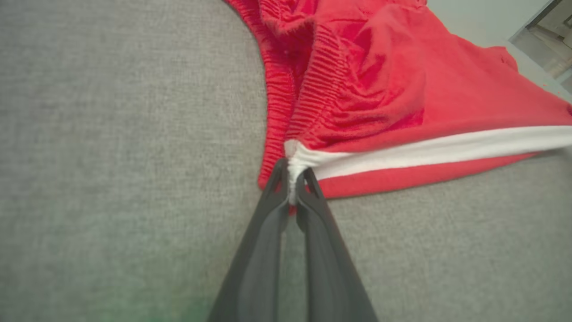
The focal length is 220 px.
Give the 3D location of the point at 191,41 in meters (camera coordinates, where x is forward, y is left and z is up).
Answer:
(0.126, 0.055, 0.066)

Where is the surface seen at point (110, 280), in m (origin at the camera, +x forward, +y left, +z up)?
(0.068, 0.057, -0.042)

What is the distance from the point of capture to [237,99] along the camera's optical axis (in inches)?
4.49

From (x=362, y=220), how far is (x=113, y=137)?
0.377 ft

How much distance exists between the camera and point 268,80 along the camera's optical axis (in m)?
0.126

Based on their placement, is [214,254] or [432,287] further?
[432,287]

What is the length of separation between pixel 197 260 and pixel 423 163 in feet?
0.438

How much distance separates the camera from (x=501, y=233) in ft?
0.424

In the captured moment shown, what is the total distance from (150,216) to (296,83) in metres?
0.098

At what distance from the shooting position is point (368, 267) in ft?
0.313

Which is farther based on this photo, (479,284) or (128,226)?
(479,284)

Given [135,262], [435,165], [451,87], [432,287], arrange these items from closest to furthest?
1. [135,262]
2. [432,287]
3. [435,165]
4. [451,87]

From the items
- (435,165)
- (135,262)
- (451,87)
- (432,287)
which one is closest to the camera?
(135,262)

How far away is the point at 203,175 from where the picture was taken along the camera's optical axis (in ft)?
0.299

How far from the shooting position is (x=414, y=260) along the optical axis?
0.340ft

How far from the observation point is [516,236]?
0.133 meters

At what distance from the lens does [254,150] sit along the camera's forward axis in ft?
0.337

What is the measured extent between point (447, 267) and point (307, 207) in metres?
0.091

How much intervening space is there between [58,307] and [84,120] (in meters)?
0.068

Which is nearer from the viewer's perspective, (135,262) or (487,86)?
(135,262)

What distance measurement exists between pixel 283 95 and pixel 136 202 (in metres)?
0.086

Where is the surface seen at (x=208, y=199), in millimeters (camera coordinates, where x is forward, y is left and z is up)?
(88, 31, -18)

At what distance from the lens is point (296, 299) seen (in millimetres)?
82
